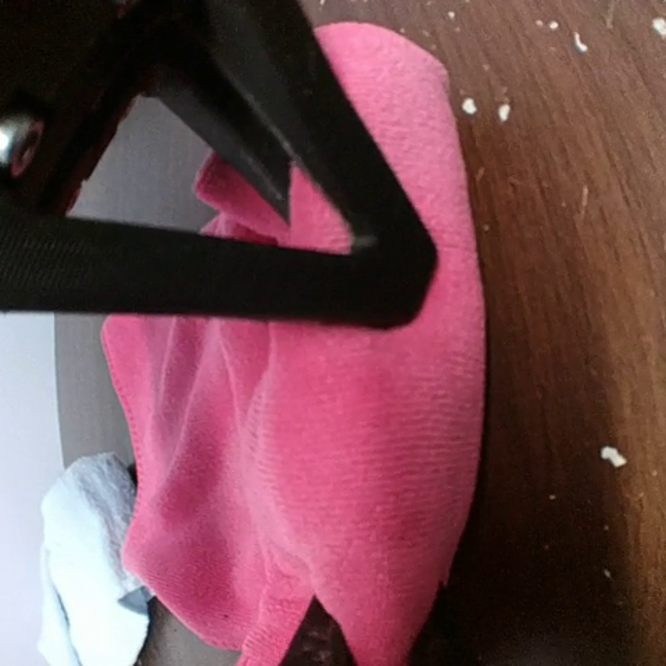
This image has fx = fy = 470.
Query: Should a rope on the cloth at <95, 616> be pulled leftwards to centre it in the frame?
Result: no
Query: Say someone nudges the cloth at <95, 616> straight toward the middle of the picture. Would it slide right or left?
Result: right
